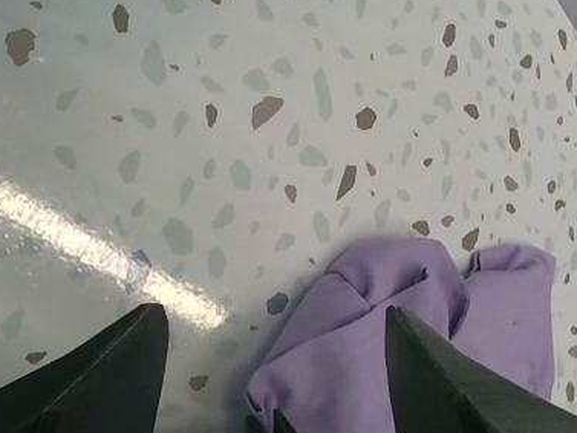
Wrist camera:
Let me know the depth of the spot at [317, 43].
~36.6cm
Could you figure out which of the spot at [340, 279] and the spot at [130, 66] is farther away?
The spot at [340, 279]
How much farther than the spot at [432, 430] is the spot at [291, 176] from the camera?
~26.1cm
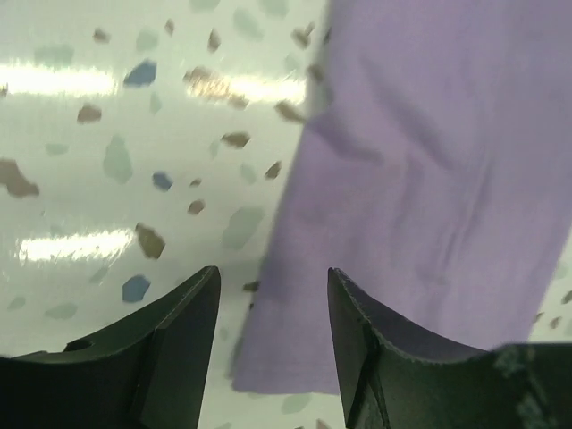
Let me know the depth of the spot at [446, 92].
~20.5cm
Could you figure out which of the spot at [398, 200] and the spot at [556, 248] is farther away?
The spot at [556, 248]
